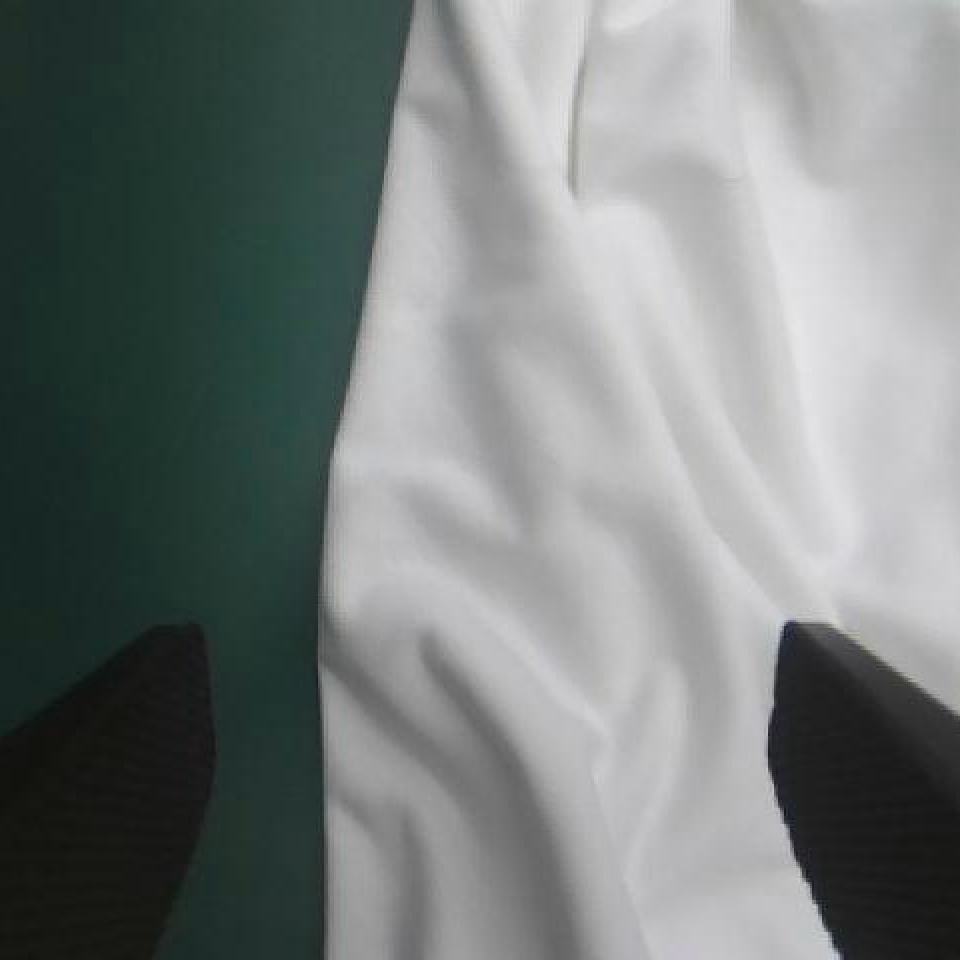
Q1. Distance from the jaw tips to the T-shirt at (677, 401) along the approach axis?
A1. 121 mm forward.

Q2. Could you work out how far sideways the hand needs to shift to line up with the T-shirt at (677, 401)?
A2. Approximately 47 mm to the right.

